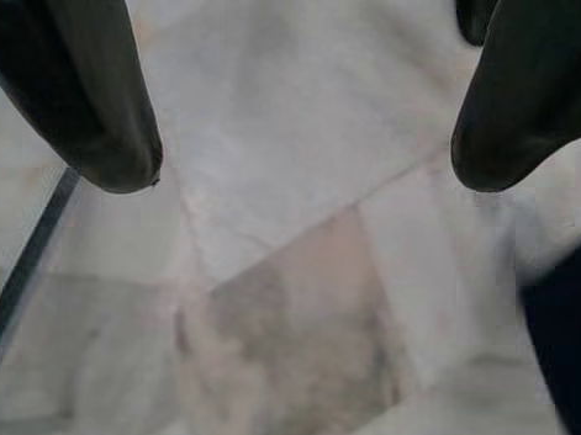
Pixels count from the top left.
Locate the floor and estimate the distance from the camera (centimetres). If something is missing from the image, reply not visible.
(299, 319), 69.3 centimeters
What distance is the spot at pixel (153, 268) from the camera at?
about 66.0 centimeters
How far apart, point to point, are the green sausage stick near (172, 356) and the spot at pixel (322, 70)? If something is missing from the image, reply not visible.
not visible
